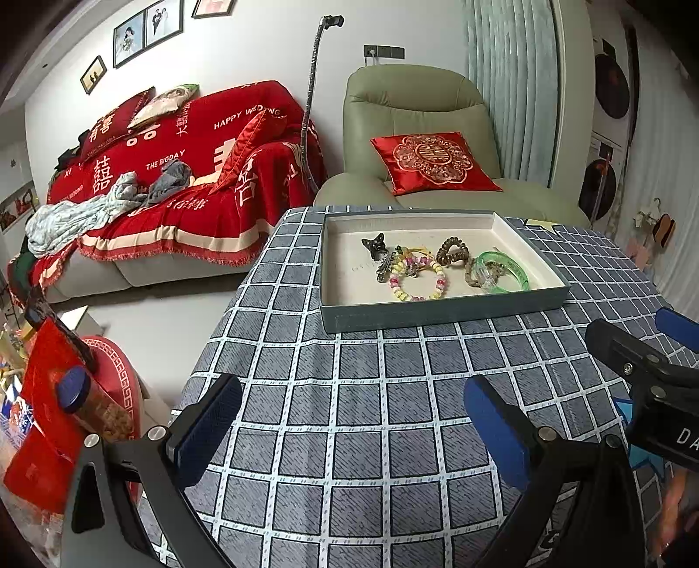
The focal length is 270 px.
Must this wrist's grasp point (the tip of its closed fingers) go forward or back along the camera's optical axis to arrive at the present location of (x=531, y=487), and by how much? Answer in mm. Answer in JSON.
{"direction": "back", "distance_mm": 86}

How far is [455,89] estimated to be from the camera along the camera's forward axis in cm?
97.0

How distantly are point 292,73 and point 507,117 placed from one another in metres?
1.259

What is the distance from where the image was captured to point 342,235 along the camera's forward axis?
1.329 ft

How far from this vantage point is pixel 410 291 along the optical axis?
0.295 metres

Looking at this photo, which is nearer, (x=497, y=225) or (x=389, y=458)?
(x=389, y=458)

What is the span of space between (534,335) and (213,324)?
45.19 inches

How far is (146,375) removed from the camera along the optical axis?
0.848 meters

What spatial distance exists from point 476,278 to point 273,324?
0.237 m

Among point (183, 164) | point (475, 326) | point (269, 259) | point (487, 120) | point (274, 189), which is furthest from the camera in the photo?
point (183, 164)

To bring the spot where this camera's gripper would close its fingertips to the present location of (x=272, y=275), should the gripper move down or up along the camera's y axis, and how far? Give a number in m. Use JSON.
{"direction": "up", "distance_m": 0.063}

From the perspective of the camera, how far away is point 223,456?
0.164 metres

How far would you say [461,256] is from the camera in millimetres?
322

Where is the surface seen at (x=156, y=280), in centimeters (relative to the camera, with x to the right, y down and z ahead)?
(-92.8, -8.6, 102.7)

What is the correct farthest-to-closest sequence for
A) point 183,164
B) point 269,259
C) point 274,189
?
point 183,164 > point 274,189 > point 269,259

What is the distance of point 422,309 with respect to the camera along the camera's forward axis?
24.3 centimetres

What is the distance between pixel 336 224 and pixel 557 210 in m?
0.831

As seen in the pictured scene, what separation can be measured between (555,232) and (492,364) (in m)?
0.407

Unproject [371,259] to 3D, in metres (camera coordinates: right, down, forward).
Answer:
(0.025, -0.051, 0.347)

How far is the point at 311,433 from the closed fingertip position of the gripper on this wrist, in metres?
0.088

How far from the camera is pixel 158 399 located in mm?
517

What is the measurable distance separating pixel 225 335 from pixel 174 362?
91.3 cm

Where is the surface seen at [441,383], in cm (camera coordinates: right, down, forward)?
(7.4, 7.1, 20.8)

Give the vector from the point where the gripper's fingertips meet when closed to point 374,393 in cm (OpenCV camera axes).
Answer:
(1.8, 4.1, 7.6)

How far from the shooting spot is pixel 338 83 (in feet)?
4.128

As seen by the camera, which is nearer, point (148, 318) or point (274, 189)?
point (274, 189)

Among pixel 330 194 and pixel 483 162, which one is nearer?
pixel 330 194
